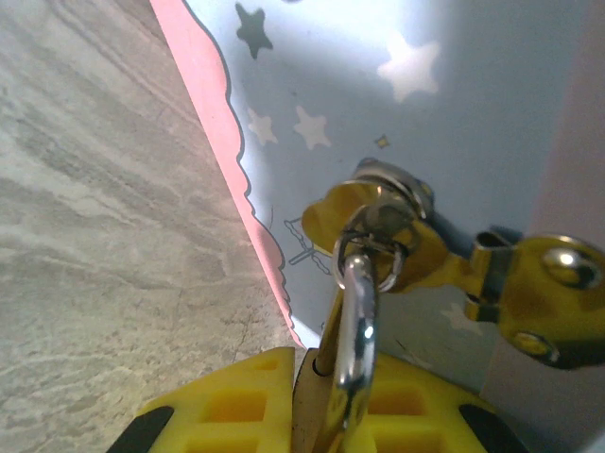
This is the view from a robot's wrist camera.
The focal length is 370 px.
the surface at (215, 204) depth estimate:
3.2 inches.
depth of the surface at (116, 118):
2.4 inches.
viewer distance to the surface at (148, 119):
2.6 inches.
lens-to-surface at (50, 411) distance:
2.8 inches.
